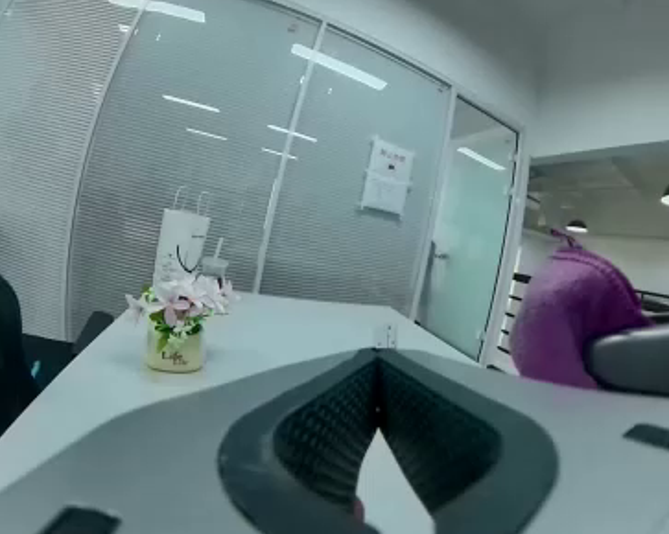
Looking at the spot at [422, 417] and the spot at [487, 70], what sits nearer the lens is the spot at [422, 417].
Comparing the spot at [312, 258] and the spot at [622, 232], the smaller distance from the camera belongs to the spot at [312, 258].
Of the spot at [470, 297] and the spot at [188, 118], the shallower in depth is the spot at [188, 118].
Straight-line distance, the spot at [622, 232] to the spot at [312, 258]: 13.8 feet.
The camera is separated from the spot at [511, 174] by 6.4 feet.
